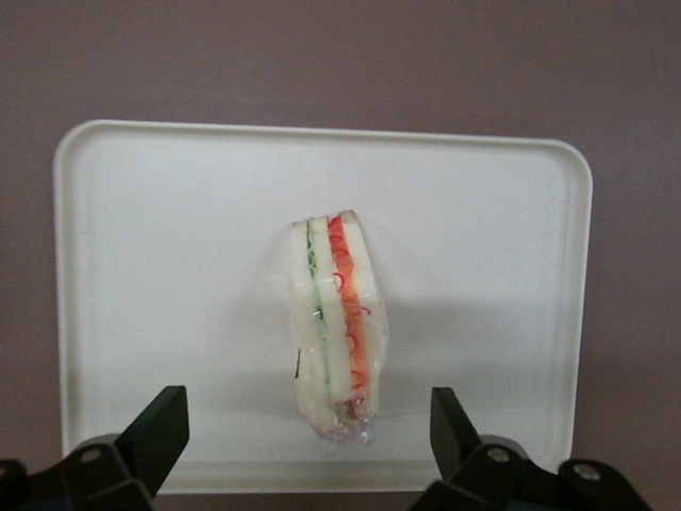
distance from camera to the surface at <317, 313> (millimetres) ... 244
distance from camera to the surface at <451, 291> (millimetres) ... 308
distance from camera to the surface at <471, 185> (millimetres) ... 303
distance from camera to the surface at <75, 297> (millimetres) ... 292
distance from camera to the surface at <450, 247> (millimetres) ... 306
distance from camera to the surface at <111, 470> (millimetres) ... 99
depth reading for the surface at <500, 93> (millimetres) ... 300
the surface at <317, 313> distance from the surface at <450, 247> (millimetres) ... 120
